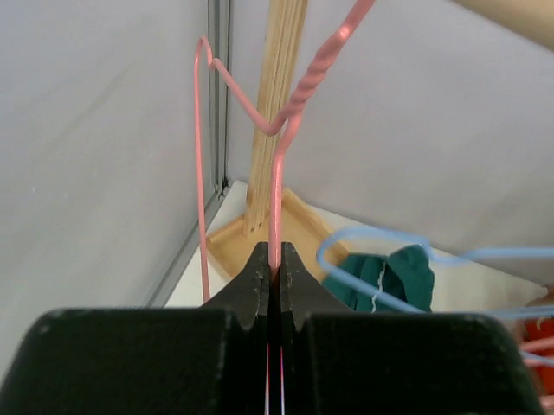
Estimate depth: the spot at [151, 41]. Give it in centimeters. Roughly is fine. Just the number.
42
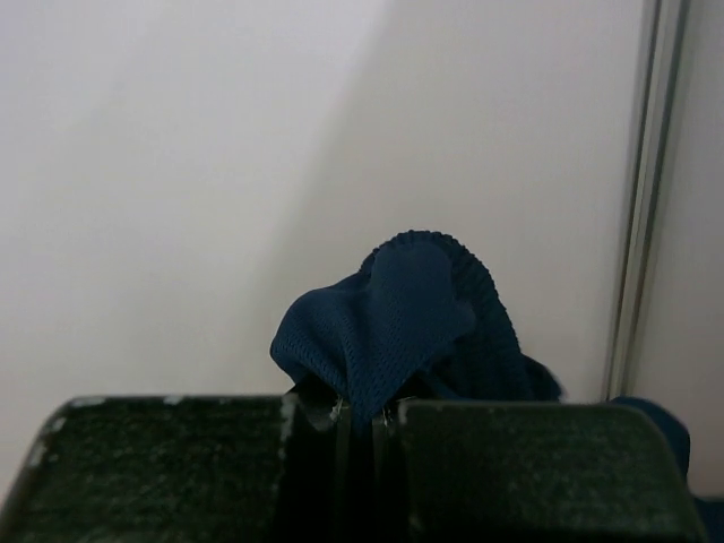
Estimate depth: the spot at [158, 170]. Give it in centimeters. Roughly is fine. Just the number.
45
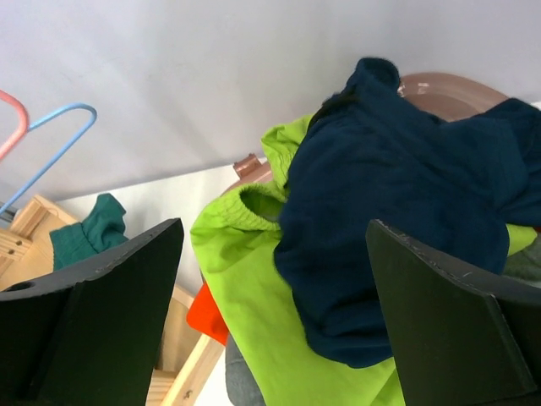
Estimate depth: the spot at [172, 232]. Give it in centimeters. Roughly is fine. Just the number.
13
